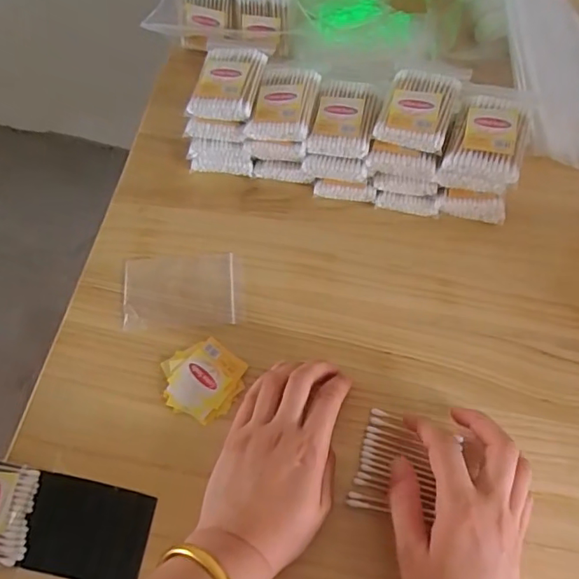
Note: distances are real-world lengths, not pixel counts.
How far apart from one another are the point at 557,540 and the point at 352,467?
15.2 cm

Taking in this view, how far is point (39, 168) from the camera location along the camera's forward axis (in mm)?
1059

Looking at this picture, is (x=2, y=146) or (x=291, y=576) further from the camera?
(x=2, y=146)

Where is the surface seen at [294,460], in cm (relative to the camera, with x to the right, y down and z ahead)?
(0.4, 11.5, 33.8)

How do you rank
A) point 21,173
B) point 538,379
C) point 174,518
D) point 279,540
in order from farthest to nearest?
point 21,173 → point 538,379 → point 174,518 → point 279,540

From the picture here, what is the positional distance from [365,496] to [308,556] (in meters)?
0.06

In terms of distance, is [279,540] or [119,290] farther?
[119,290]

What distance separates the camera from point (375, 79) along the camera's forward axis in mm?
447

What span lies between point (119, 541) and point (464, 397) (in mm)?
279

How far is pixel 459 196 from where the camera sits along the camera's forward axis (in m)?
0.45

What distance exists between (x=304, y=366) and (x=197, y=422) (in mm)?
96

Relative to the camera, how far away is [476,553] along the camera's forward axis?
0.30 metres

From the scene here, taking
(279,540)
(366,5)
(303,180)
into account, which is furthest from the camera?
(366,5)

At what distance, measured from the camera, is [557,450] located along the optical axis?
38.4cm

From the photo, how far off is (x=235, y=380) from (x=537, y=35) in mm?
472

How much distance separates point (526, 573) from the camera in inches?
13.79

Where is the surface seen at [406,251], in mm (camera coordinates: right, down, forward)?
(105, -35, 452)

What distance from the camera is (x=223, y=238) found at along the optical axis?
1.496 ft

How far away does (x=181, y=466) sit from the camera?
378mm

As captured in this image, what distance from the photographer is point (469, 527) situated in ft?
1.00

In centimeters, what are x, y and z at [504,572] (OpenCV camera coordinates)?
(13.0, 17.2, 30.5)

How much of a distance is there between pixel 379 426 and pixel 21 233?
906 mm
